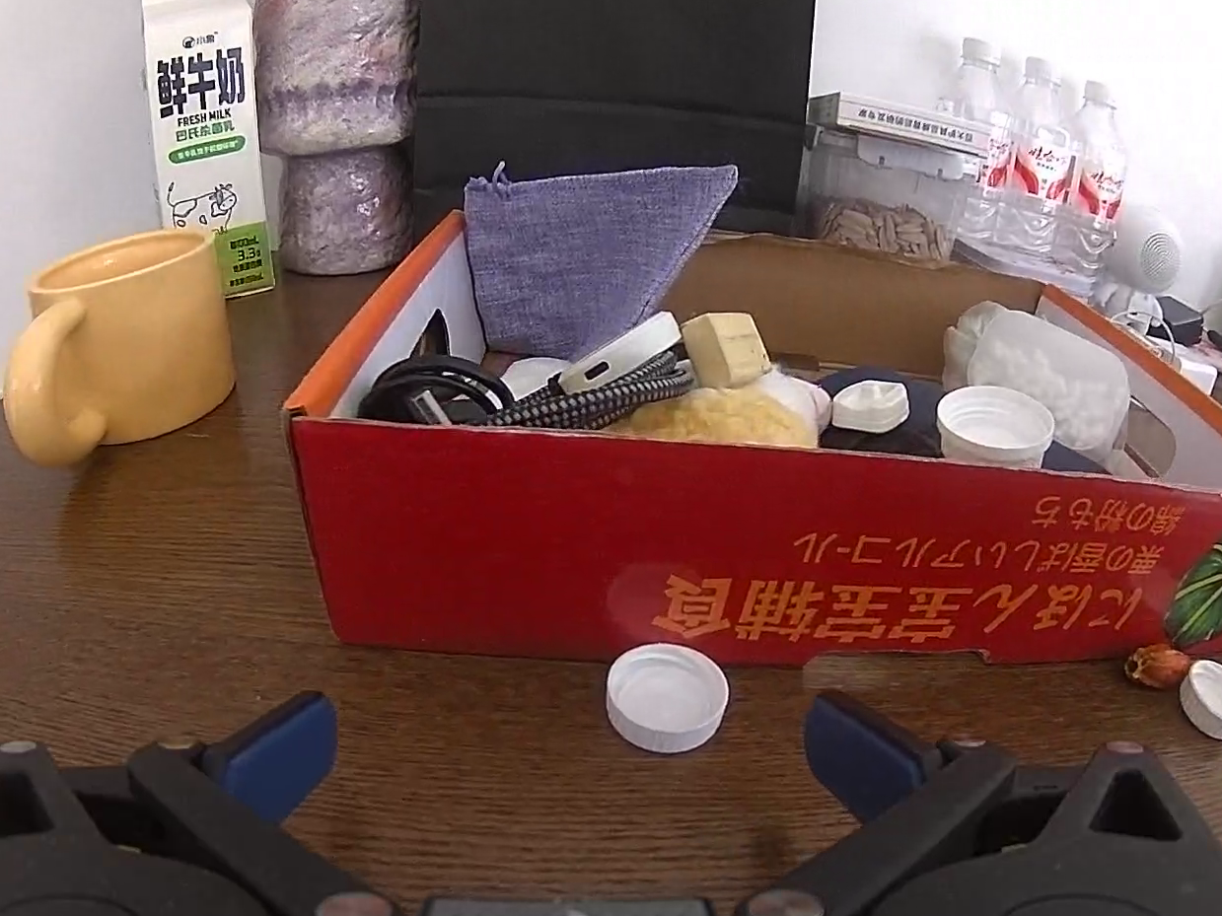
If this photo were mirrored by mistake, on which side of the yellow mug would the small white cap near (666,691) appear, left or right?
left
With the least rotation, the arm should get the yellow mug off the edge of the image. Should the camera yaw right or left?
right
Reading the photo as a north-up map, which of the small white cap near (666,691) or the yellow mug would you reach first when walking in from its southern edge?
the small white cap
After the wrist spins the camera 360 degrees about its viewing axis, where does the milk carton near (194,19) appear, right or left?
left
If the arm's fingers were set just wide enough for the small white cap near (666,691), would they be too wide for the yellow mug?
no
